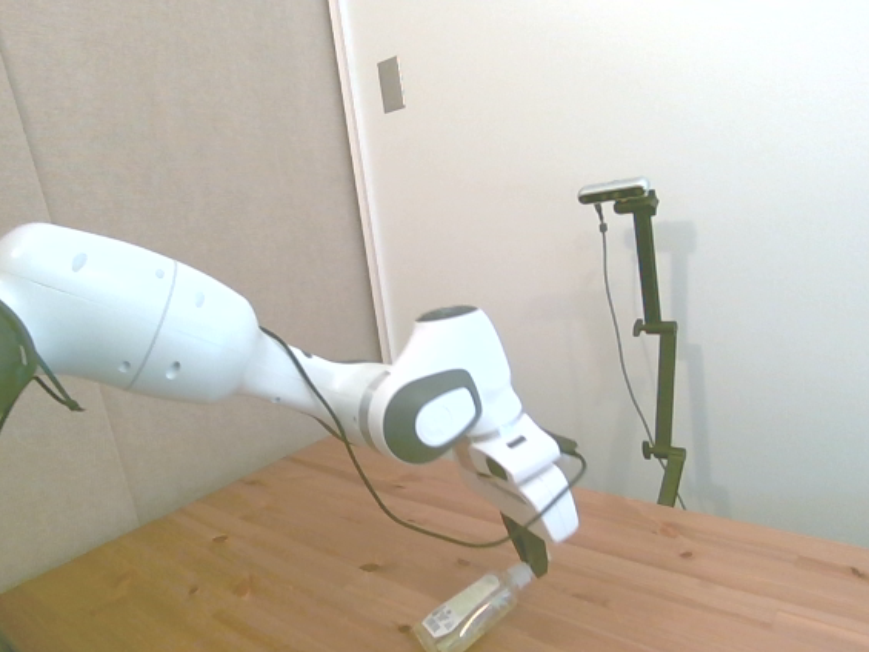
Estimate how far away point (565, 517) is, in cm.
61.7
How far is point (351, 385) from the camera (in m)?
0.642
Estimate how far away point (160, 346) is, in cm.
43.6
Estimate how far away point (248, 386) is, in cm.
57.1
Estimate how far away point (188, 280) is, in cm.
45.5
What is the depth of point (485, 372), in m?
0.617
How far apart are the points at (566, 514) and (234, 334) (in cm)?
37.1
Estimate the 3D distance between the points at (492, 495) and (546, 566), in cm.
11.3
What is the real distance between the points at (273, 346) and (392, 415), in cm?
13.9
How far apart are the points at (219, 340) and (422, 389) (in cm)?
19.4
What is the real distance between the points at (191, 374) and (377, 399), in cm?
18.6
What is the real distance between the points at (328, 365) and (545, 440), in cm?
24.2
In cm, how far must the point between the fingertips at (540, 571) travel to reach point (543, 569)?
1.2
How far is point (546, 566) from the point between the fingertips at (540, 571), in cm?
1.4
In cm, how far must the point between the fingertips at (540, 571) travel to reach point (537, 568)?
2.1
